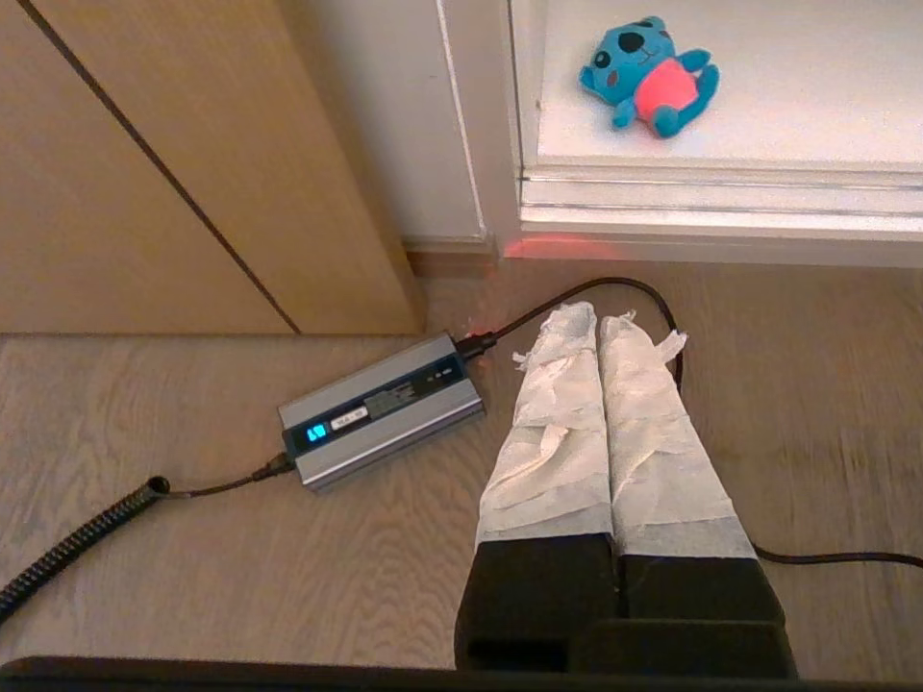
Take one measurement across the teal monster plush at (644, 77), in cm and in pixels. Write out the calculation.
Real span ≈ 15.6 cm
Opposite edges: (599, 46), (698, 115)
Apparent span = √((698 − 599)² + (115 − 46)²) = 121 px
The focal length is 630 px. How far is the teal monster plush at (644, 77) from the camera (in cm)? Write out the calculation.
Depth = focal length × real span / apparent span = 630 × 15.6 / 121 = 81.2 cm
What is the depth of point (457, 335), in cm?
80.4
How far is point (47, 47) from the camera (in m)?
0.41
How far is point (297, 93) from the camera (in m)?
0.45
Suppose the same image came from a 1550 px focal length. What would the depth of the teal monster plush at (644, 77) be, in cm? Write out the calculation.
Depth = focal length × real span / apparent span = 1550 × 15.6 / 121 = 199.8 cm
